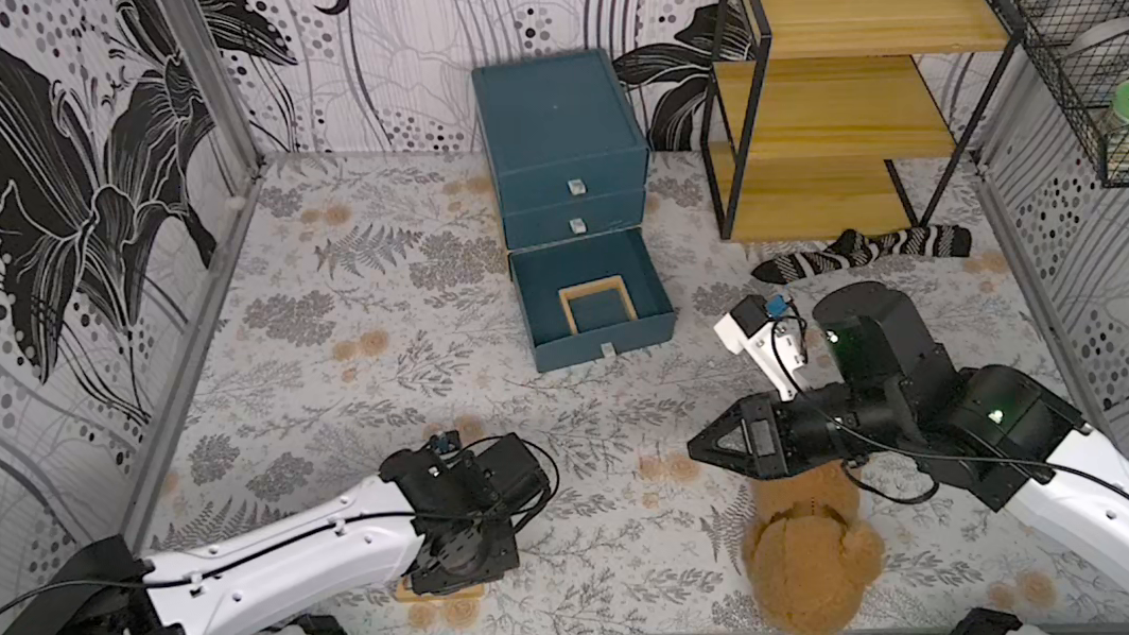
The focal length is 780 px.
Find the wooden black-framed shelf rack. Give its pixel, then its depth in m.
(818, 73), 1.136 m
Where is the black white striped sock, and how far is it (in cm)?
(850, 250), 109.4 cm
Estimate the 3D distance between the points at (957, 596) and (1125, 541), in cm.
43.2
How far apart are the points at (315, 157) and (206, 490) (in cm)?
54.3
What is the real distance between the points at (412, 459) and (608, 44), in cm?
70.5
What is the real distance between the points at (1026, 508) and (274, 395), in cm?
82.7
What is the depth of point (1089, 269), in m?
1.039
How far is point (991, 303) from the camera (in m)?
1.060
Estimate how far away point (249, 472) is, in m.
0.915
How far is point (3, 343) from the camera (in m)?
0.755
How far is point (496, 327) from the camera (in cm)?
104.2
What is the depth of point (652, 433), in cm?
94.1
